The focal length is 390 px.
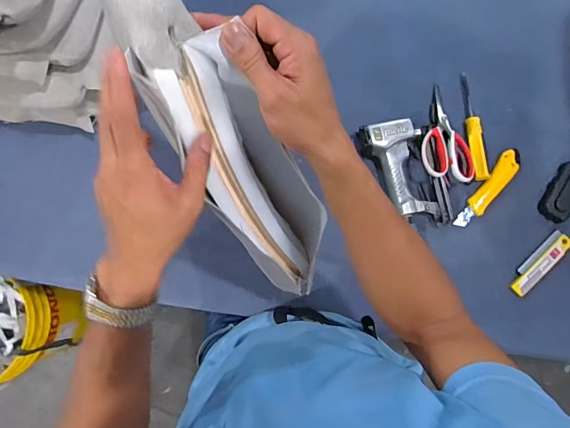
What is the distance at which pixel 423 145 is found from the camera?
657 millimetres

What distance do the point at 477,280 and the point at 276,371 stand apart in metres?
0.443

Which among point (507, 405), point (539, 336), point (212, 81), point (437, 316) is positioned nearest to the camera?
point (507, 405)

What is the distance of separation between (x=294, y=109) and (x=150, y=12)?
0.121m

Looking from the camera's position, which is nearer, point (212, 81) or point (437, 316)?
point (212, 81)

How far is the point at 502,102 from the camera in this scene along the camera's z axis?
701 mm

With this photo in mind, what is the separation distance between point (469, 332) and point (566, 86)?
566mm

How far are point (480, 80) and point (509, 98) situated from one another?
2.38 inches

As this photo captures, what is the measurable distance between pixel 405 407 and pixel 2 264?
2.502 feet

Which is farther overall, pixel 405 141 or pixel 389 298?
pixel 405 141

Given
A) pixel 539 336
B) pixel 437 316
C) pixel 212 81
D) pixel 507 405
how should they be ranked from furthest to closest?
pixel 539 336
pixel 437 316
pixel 212 81
pixel 507 405

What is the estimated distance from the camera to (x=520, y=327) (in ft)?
2.157

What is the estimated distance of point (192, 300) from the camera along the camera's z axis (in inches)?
26.97

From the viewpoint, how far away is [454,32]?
704 mm

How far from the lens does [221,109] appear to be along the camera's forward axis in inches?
13.58

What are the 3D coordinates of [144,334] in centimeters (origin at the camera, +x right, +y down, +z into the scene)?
(-12.2, 10.6, 34.7)

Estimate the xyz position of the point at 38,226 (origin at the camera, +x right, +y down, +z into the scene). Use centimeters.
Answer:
(-45.0, 2.3, 73.3)

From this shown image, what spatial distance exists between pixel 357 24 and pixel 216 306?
23.83 inches

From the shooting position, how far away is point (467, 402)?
28.4 centimetres

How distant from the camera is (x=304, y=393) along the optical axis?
0.353 metres

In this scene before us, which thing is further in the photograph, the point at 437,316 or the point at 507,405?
the point at 437,316

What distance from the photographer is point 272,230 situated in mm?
470

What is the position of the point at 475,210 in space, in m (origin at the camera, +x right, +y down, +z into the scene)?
(0.340, -0.007, 0.682)
